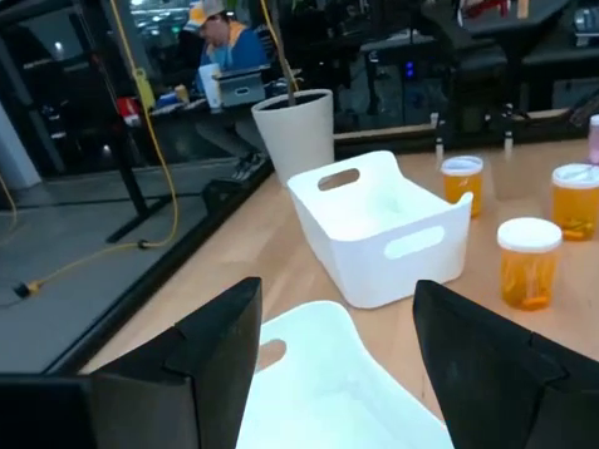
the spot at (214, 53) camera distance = 7.2 feet
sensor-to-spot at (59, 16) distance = 11.2 feet
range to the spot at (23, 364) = 5.9 feet
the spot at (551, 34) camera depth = 3.4 feet
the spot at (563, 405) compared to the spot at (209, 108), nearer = the spot at (563, 405)
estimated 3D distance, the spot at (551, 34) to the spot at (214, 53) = 5.4 feet
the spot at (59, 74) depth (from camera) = 9.3 feet
